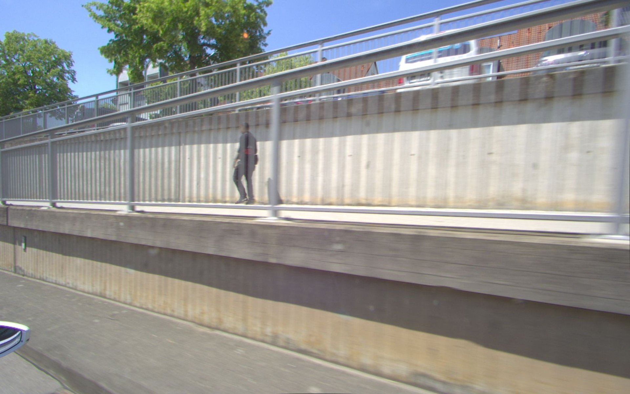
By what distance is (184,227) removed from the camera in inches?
135

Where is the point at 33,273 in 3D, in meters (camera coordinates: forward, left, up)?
(5.84, 5.11, -1.22)

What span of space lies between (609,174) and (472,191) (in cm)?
172

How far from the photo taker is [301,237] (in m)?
2.67

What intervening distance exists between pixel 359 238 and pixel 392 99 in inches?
40.0

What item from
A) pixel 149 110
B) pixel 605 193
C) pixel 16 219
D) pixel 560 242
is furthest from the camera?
pixel 16 219

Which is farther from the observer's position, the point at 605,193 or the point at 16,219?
the point at 16,219

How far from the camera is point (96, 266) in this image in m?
4.64

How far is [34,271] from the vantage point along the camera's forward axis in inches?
231

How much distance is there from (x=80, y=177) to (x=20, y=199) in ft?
8.09

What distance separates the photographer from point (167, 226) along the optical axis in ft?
11.7

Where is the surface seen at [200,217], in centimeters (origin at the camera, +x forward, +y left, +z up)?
(350, 125, -16)

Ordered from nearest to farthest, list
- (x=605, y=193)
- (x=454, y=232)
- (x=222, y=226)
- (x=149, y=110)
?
1. (x=454, y=232)
2. (x=222, y=226)
3. (x=149, y=110)
4. (x=605, y=193)

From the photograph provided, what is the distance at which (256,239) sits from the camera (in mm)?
2905

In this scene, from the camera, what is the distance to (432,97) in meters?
2.27

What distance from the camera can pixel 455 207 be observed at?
547 cm

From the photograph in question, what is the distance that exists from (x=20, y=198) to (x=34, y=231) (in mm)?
987

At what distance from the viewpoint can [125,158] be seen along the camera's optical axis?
429 cm

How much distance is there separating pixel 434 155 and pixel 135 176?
470 centimetres

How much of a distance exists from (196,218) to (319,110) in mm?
1737

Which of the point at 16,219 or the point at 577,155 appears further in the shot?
the point at 16,219

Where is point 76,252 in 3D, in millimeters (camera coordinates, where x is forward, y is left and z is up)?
(4962, 3674, -739)

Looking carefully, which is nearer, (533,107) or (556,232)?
(556,232)
